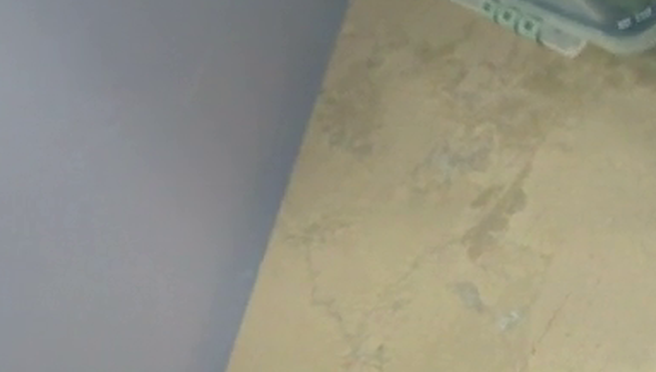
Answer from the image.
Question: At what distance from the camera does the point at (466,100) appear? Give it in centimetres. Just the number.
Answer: 59.8

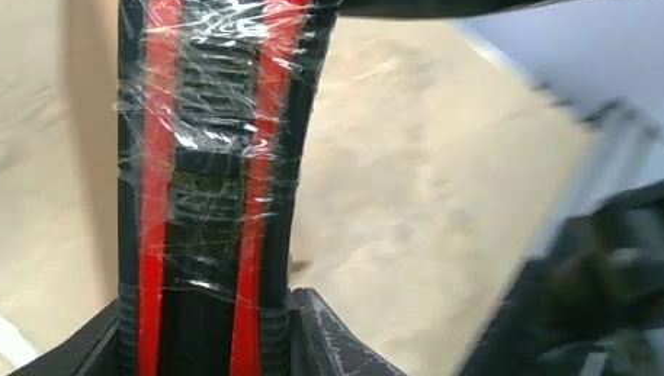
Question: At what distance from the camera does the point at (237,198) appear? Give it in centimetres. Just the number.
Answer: 10.3

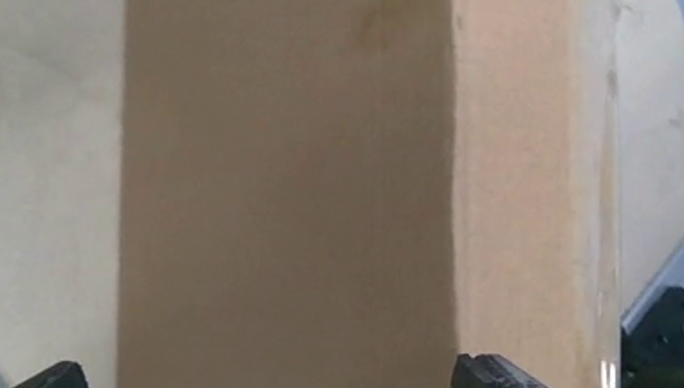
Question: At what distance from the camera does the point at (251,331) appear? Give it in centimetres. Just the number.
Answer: 23.0

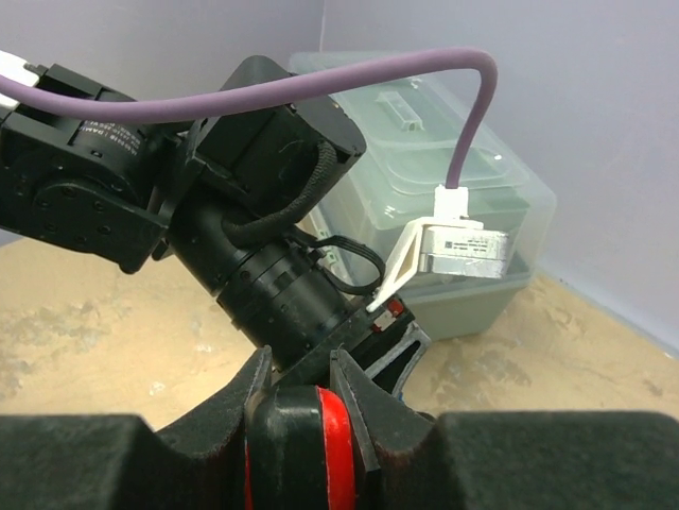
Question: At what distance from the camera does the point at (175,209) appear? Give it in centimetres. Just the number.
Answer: 21.6

